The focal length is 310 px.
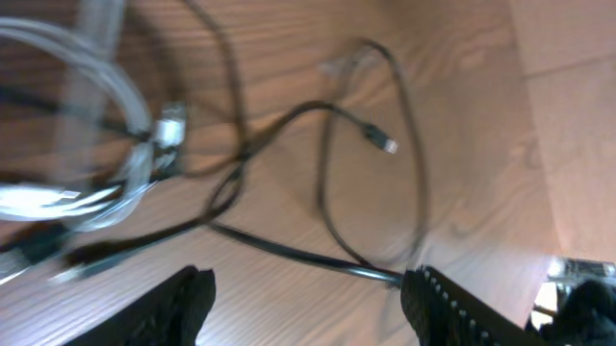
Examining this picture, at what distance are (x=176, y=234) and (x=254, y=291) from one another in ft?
0.231

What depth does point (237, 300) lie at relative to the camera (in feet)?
0.704

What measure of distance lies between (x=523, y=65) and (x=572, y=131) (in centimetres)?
15.7

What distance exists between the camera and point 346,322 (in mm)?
277

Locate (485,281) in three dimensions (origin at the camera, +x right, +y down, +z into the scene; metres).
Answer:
(0.257, 0.158, 0.455)

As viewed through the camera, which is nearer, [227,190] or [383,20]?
[227,190]

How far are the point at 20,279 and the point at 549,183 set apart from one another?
824 mm

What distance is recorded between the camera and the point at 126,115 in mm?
180

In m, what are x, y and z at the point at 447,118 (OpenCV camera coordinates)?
(0.181, -0.072, 0.412)

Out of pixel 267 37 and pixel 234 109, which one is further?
pixel 267 37

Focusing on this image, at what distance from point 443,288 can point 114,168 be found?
0.176m

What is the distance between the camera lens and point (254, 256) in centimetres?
22.5

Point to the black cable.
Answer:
(288, 252)

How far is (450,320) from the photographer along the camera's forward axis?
0.073m

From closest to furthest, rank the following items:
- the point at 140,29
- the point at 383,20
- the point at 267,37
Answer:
the point at 140,29 < the point at 267,37 < the point at 383,20

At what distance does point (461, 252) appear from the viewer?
41.5 cm

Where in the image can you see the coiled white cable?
(58, 201)

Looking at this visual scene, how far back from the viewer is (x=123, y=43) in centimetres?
18.1

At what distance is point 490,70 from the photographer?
0.515 metres
